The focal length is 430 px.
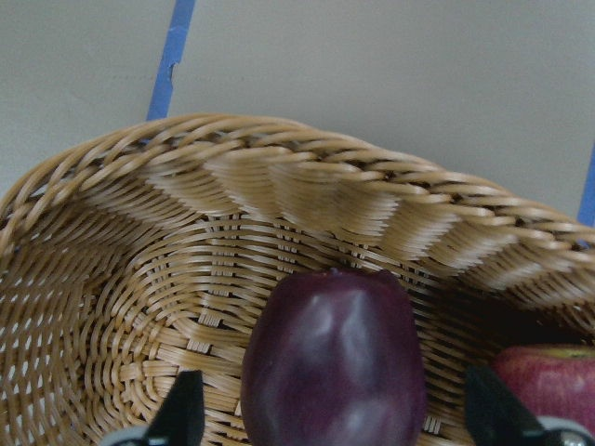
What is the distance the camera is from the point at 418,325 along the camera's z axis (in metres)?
0.213

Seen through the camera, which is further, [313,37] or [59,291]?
[313,37]

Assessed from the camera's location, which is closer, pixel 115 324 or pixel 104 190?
pixel 104 190

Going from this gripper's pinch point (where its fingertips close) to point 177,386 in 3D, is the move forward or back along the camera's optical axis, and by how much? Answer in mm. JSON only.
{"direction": "back", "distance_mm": 28}

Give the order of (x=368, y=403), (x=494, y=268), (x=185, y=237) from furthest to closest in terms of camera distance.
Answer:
(x=185, y=237) → (x=494, y=268) → (x=368, y=403)

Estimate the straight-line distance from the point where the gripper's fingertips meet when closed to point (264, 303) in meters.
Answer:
0.065

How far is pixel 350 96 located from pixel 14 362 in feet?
0.671

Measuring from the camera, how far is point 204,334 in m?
0.216

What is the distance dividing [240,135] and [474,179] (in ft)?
0.290

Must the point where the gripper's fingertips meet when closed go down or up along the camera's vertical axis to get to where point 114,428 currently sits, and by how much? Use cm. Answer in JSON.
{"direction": "down", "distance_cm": 4.6}

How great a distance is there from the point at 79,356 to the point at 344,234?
0.143m

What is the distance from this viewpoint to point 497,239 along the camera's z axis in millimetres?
170

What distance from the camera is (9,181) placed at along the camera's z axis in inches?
9.08

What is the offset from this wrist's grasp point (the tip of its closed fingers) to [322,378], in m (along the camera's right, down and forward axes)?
(-0.004, -0.003, -0.008)

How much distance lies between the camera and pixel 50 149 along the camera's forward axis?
23.1 centimetres

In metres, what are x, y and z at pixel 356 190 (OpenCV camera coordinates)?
(0.022, -0.013, 0.169)

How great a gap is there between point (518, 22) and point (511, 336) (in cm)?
16.7

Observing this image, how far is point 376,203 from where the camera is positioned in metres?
0.174

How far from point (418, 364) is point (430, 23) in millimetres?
177

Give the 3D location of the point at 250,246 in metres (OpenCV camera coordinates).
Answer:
(-0.024, 0.012, 0.215)

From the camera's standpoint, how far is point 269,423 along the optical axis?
16.0 centimetres

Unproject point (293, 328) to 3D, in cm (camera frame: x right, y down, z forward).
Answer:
(-0.2, 3.8, 15.7)

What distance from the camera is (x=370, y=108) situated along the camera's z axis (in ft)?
0.765

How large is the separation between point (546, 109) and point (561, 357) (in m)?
0.135

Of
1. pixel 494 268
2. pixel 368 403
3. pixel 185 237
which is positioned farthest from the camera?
pixel 185 237

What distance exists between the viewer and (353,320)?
0.506 feet

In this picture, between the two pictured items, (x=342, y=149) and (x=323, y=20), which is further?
(x=323, y=20)
